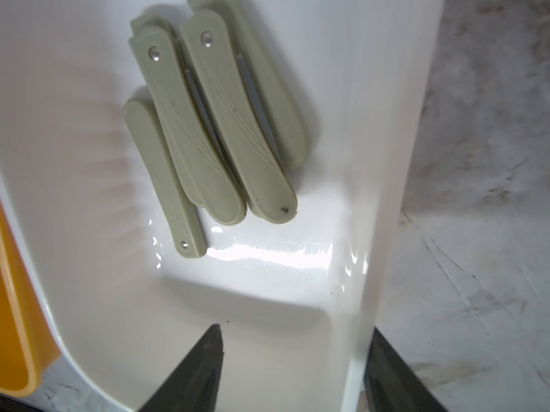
Operator: Which lies at a shorter distance from the camera: the surface at x=25, y=353 or the surface at x=437, y=302?
Robot: surface at x=437, y=302
Operator: how far the surface at x=279, y=174 from the surface at x=287, y=147
Answer in centimeters.
Robot: 1.5
Operator: How far back from the lens is the surface at x=279, y=174 in centimeters?
Robot: 12.0
